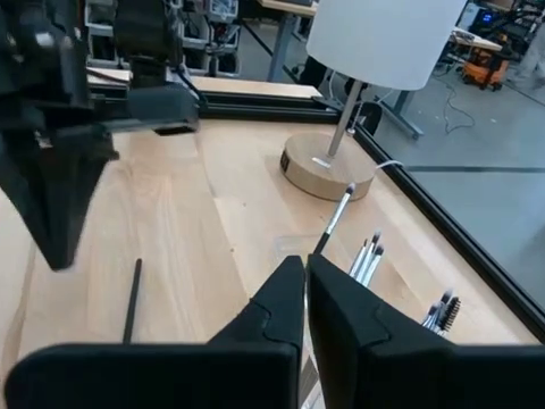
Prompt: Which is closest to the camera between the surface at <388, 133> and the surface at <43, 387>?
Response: the surface at <43, 387>

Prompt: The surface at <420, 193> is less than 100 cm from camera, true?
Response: yes

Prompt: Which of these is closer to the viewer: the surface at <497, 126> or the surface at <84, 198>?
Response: the surface at <84, 198>

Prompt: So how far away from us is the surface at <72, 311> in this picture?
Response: ~30.6 cm

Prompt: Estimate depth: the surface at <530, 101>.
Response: ~445.5 cm

